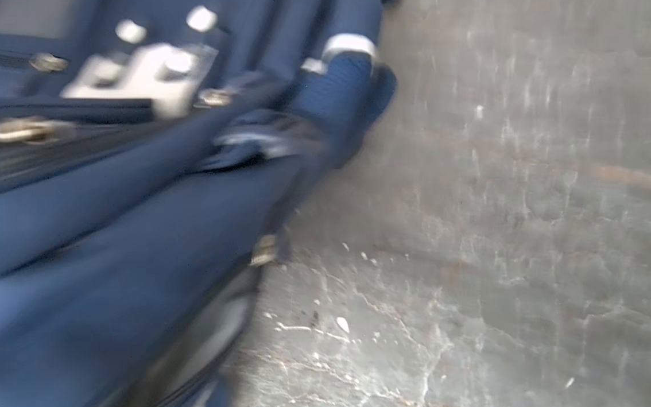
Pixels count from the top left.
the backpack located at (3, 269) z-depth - 9cm
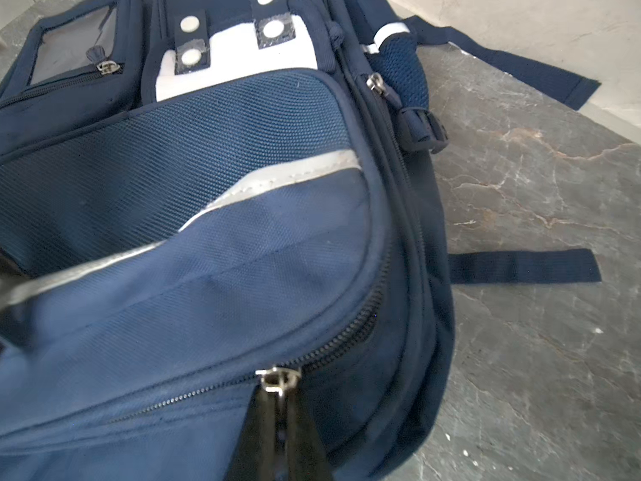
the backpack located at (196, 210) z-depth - 14cm
